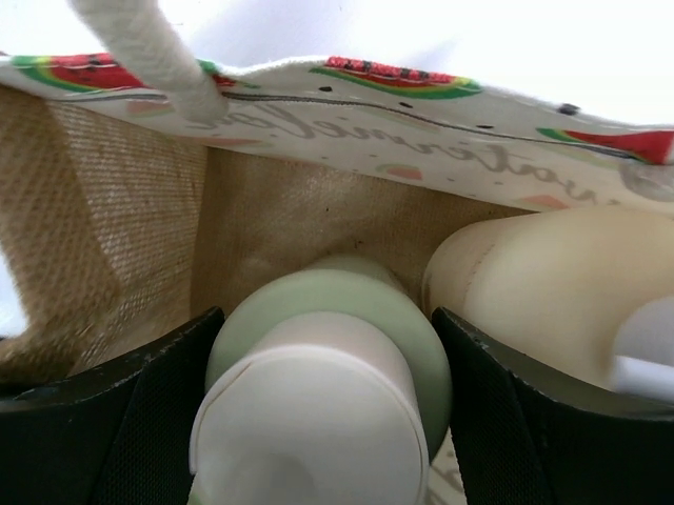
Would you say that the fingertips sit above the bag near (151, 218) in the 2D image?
no

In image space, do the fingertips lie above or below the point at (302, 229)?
below

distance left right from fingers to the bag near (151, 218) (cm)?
left 5.9 cm

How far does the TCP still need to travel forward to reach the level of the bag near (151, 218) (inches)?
roughly 0.7 in

